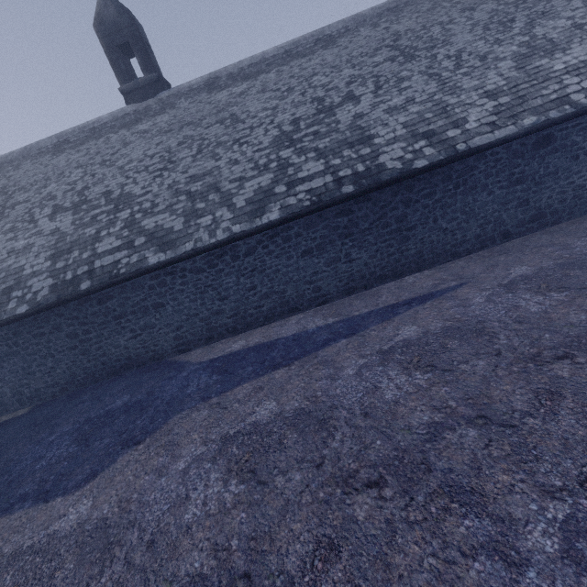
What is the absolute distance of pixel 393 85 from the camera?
9.58m

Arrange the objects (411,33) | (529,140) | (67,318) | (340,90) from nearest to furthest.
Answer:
(529,140), (67,318), (340,90), (411,33)

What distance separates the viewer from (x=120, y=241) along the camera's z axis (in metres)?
8.95

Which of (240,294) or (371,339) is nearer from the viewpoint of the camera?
(371,339)

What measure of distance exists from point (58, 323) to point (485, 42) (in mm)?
16079

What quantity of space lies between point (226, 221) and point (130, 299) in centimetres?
367

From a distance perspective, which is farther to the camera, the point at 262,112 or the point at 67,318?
the point at 262,112

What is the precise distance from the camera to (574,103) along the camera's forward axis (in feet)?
25.3

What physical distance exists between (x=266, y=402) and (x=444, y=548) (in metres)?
3.49

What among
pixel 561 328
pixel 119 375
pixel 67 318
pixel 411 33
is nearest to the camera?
pixel 561 328

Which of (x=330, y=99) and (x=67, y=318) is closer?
(x=67, y=318)

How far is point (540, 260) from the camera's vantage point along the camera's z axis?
704 cm

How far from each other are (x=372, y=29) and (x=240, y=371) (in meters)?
13.8

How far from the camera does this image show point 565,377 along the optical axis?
13.0 feet

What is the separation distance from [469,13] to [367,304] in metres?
11.5

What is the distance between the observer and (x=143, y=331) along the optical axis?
29.6 ft

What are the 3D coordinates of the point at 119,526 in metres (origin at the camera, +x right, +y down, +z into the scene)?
(-2.48, 3.32, 4.19)

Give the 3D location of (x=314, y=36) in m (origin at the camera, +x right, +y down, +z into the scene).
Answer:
(0.85, -10.66, 12.16)

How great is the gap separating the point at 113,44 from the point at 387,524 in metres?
17.6

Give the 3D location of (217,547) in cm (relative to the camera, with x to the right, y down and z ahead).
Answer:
(-89, 299, 346)

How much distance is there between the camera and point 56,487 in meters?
5.43

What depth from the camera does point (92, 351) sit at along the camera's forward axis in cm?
915

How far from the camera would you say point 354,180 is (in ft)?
26.6
